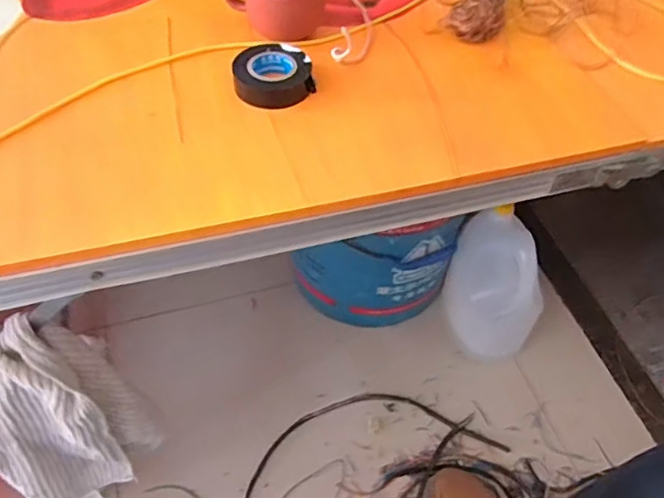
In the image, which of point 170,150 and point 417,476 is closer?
point 170,150

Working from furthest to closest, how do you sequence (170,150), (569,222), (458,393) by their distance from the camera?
(569,222), (458,393), (170,150)

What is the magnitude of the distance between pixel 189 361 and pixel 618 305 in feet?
2.43

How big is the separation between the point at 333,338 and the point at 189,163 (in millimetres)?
576

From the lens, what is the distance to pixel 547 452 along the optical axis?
815mm

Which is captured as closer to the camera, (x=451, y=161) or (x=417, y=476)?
(x=451, y=161)

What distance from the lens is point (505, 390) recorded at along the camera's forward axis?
88.6 centimetres

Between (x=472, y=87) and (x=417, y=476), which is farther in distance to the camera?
(x=417, y=476)

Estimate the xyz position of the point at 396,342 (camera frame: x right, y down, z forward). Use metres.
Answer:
(0.102, 0.147, 0.937)

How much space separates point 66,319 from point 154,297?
0.421ft

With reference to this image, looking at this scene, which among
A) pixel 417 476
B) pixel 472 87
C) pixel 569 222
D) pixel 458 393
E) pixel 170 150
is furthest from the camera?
pixel 569 222

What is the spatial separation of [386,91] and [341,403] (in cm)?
52.8

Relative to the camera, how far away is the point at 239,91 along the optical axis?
44.8cm

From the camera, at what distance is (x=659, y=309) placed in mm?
1027

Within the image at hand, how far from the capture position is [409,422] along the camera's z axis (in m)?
0.85

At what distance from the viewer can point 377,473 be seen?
31.61 inches

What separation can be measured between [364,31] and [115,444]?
1.393 feet

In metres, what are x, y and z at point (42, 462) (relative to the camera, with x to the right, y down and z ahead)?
(-0.254, 0.187, 0.522)

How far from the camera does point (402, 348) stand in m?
0.93

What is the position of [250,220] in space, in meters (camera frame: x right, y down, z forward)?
(-0.053, -0.019, 0.380)

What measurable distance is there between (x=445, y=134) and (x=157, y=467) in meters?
0.63

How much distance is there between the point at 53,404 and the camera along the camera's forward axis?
46.0cm

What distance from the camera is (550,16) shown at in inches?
20.82
